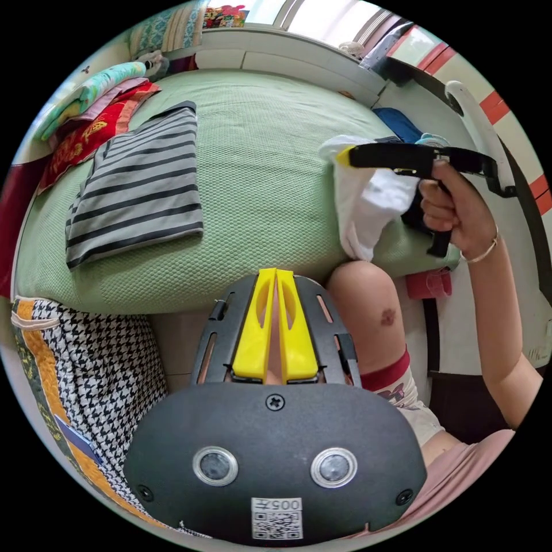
depth offset pixel x=343, y=244 relative to pixel x=194, y=190: 10 cm.
farther from lens, pixel x=330, y=249 or pixel x=152, y=316: Pixel x=152, y=316.
Euclidean distance pixel x=303, y=243 to pixel x=194, y=190: 24 cm.
foreground pick, pixel x=153, y=282 vs pixel x=329, y=216: Pixel x=153, y=282.
pixel x=303, y=243 depth: 33 cm.
